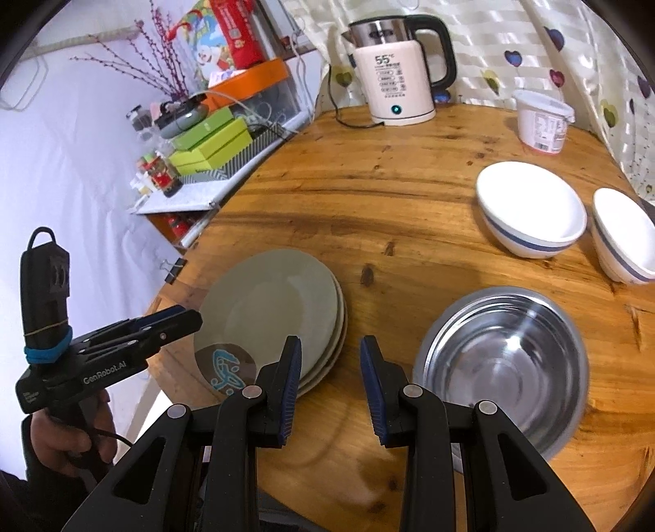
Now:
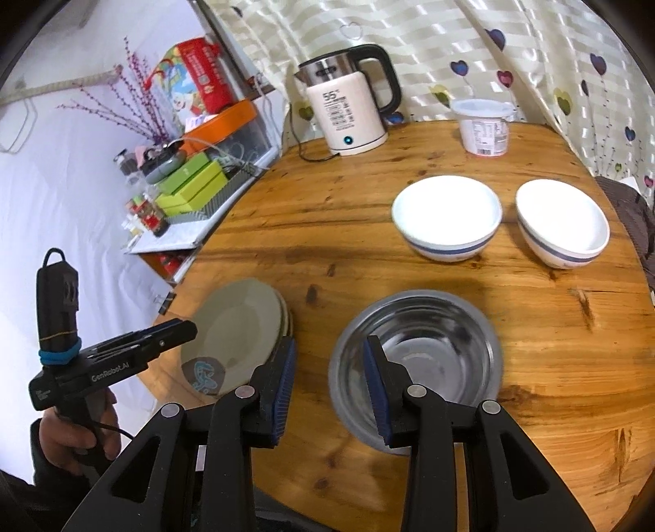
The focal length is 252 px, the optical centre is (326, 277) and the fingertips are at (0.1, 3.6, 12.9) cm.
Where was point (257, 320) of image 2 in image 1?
[298, 301]
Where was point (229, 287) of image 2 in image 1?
[259, 256]
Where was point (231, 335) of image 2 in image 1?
[262, 318]
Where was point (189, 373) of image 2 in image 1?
[206, 365]
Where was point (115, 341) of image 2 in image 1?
[110, 331]
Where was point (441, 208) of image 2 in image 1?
[521, 197]
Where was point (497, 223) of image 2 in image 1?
[583, 225]
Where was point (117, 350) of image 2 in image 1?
[112, 346]
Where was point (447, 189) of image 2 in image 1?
[528, 177]
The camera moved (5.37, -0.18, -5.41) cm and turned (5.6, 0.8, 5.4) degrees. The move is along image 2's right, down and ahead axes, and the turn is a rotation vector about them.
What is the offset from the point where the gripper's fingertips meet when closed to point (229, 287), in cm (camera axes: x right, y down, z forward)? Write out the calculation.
Same point in image 1: (259, 256)
Lens distortion: too large to triangulate
Depth by eye ≈ 31.1 cm
Right of the camera ≈ -12.8 cm
Down from the camera ≈ 1.2 cm
From the fingertips = (right, down, depth) − fingertips = (-12.8, 1.2, 31.1) − (0.1, 3.6, 12.9) = (-12.9, -2.4, 18.2) cm
Between the fingers? no
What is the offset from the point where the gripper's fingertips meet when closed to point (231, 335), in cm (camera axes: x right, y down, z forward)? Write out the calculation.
Same point in image 1: (262, 318)
Lens distortion: too large to triangulate
Depth by eye ≈ 27.5 cm
Right of the camera ≈ -11.2 cm
Down from the camera ≈ 6.8 cm
From the fingertips = (right, down, depth) − fingertips = (-11.2, 6.8, 27.5) − (0.1, 3.6, 12.9) = (-11.3, 3.2, 14.6) cm
Between the fingers? no
